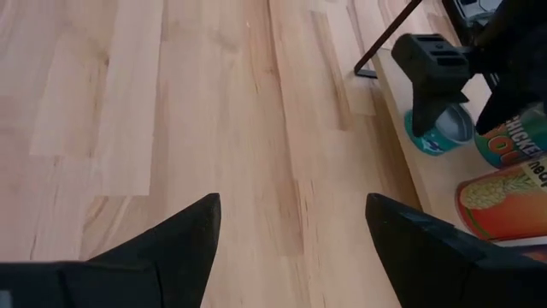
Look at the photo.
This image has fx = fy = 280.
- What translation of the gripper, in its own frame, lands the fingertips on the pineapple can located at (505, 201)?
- 0.201 m to the right, 0.070 m down and 0.123 m forward
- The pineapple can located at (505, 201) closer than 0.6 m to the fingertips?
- yes
